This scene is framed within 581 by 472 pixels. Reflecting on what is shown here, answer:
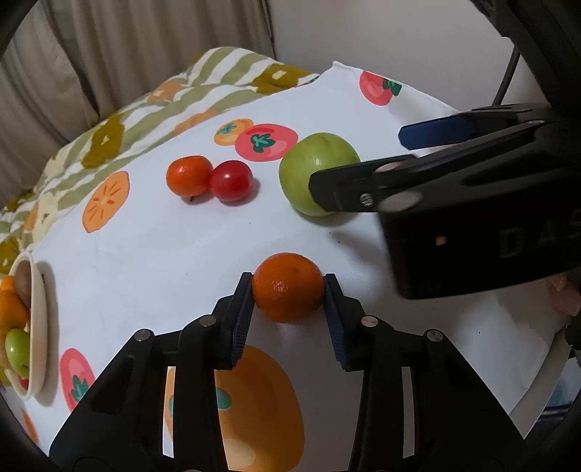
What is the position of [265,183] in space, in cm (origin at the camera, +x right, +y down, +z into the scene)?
(-1.8, -3.1, 17.5)

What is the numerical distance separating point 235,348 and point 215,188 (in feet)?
0.38

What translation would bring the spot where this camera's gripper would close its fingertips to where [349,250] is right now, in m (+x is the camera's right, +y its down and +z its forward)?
(0.038, -0.017, 0.008)

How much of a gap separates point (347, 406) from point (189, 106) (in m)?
0.76

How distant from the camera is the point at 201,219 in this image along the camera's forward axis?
0.16 m

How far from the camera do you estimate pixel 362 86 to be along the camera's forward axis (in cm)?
23.5

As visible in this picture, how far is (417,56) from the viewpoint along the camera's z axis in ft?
1.46

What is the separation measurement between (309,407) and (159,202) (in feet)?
0.64

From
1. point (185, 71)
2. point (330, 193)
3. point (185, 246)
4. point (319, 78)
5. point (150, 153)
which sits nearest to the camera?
point (330, 193)

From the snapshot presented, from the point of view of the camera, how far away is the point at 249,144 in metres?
0.20

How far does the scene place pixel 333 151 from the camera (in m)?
0.12

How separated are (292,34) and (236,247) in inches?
46.24

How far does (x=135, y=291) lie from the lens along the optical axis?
0.13m

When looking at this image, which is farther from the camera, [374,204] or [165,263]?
[165,263]

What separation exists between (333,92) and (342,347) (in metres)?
0.28

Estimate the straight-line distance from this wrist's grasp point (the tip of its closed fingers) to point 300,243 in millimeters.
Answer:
26

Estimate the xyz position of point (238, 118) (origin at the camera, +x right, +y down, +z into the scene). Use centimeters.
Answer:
(-5.9, -12.0, 23.6)

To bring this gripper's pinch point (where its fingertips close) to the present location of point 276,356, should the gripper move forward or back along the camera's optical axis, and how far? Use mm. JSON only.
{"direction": "back", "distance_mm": 23}

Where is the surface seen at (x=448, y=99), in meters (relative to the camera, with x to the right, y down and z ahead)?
(0.462, -0.355, 0.452)

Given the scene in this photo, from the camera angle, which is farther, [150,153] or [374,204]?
[150,153]

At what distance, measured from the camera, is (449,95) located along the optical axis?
0.44 meters

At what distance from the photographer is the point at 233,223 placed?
15.8cm

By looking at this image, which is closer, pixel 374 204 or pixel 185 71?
pixel 374 204

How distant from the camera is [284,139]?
0.20 m

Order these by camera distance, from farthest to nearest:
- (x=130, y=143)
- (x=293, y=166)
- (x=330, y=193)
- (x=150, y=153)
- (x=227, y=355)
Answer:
(x=130, y=143) > (x=150, y=153) > (x=293, y=166) > (x=330, y=193) > (x=227, y=355)

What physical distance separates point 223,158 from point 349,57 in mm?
810

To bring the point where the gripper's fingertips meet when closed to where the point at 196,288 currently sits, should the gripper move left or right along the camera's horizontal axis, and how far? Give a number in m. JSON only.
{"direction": "left", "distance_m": 0.060}
